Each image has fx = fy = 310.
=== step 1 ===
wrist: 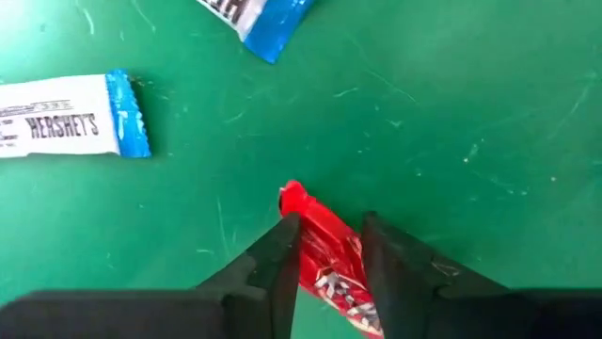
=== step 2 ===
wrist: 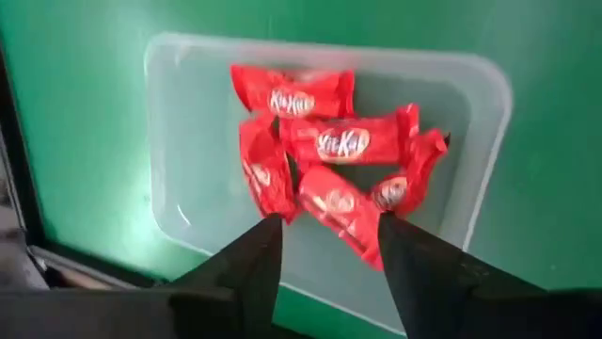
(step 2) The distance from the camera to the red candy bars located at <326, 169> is 7 in.
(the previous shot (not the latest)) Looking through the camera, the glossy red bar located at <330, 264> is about 4 in away.
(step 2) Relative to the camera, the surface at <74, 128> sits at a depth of 13 in.
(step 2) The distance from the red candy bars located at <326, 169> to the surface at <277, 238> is 4 in.
